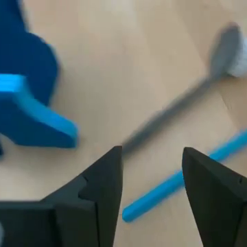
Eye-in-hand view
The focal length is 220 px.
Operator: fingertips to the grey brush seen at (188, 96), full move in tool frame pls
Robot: 44 mm to the right, then 3 mm up, then 117 mm forward
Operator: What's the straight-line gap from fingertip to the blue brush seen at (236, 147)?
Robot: 114 mm
